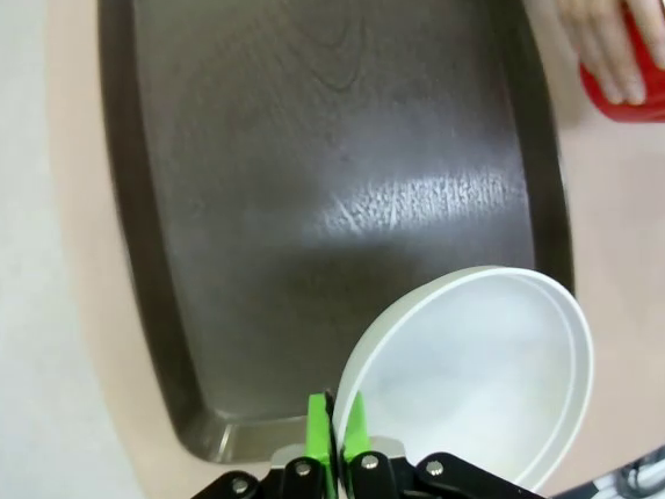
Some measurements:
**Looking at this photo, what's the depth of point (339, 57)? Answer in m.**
Approximately 0.252 m.

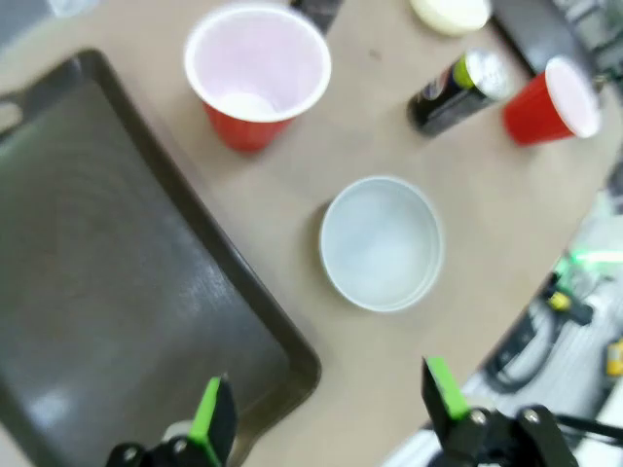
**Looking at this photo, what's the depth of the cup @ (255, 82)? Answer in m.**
Approximately 0.297 m.

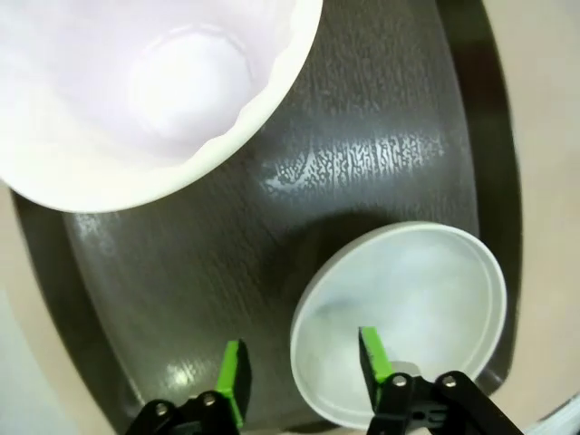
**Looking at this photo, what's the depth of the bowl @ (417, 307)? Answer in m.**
Approximately 0.156 m.

